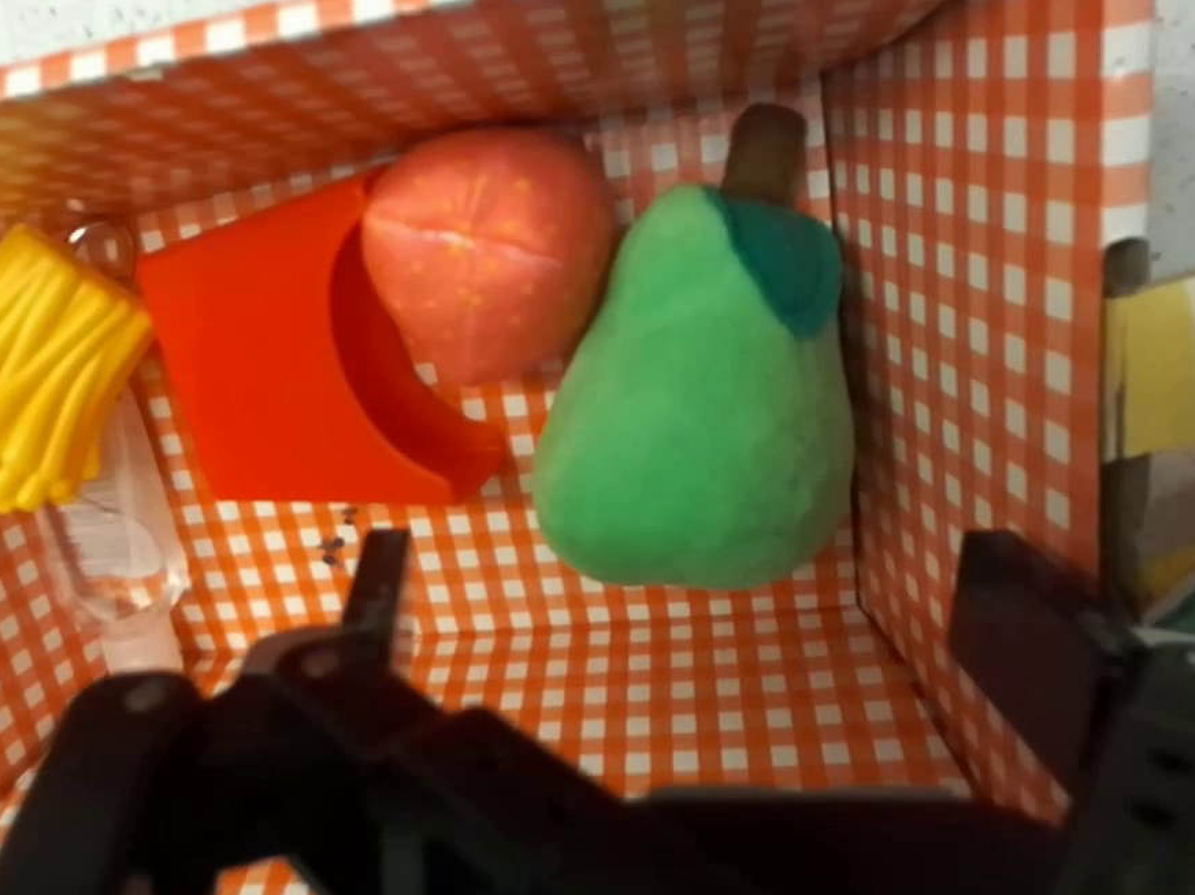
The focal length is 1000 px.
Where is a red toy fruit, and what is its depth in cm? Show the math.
Pixel: (487, 252)
Endpoints: (368, 275), (619, 233)
Apparent span = √((619 - 368)² + (275 - 233)²) = 254 px
Actual span ≈ 5.0 cm
Depth = focal length × actual span / apparent span = 1000 × 5.0 / 254 = 19.7 cm
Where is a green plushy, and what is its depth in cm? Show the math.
Pixel: (694, 422)
Endpoints: (694, 186), (694, 587)
Apparent span = 587 - 186 = 401 px
Actual span ≈ 7.6 cm
Depth = focal length × actual span / apparent span = 1000 × 7.6 / 401 = 19.0 cm
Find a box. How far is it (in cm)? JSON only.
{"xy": [968, 203], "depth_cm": 15.9}
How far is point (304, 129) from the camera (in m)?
0.188
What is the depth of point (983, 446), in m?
0.169
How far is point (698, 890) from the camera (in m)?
0.074
